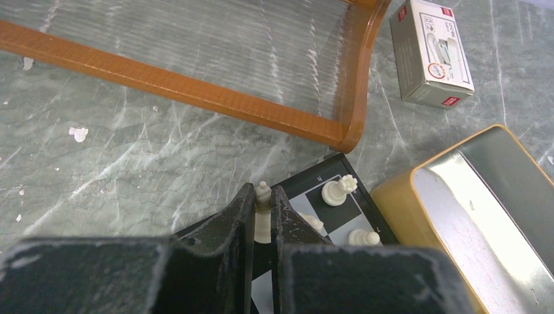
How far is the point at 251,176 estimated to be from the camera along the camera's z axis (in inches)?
8.35

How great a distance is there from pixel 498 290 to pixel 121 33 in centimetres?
36.6

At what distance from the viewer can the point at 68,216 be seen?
6.87 inches

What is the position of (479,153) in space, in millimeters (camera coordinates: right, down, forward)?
(180, -5, 248)

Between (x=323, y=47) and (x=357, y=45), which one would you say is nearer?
(x=357, y=45)

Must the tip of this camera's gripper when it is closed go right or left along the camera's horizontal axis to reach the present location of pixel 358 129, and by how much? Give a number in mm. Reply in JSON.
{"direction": "right", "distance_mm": 66}

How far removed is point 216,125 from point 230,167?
3.6cm

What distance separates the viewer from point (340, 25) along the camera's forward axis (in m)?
0.295

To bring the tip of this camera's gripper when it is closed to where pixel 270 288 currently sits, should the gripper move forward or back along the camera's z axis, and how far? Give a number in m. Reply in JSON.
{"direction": "forward", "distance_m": 0.020}

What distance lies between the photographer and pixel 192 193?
197 millimetres

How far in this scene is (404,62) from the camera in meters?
0.280

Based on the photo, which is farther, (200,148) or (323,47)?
(323,47)

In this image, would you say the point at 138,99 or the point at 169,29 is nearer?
the point at 138,99

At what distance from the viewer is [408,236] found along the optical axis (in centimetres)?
19.5

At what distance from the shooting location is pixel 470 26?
0.354m

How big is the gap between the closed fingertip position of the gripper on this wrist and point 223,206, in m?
0.060

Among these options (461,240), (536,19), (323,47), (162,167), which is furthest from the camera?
(536,19)

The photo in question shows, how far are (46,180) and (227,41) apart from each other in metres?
0.175

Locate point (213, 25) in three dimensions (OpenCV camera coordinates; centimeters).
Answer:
(-5.8, -12.2, 25.8)

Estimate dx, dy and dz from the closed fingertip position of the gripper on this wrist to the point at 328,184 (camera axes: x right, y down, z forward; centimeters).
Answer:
(4.3, 0.1, 5.0)

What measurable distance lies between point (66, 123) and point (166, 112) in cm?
6.7

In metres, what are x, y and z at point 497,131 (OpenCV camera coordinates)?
(0.176, -0.021, 0.222)

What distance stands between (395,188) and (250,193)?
11.5 cm

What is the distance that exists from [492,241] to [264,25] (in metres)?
0.279

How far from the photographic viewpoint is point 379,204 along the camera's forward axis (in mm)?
213

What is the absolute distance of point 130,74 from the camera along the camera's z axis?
7.61 inches

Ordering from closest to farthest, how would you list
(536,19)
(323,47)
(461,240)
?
(461,240)
(323,47)
(536,19)
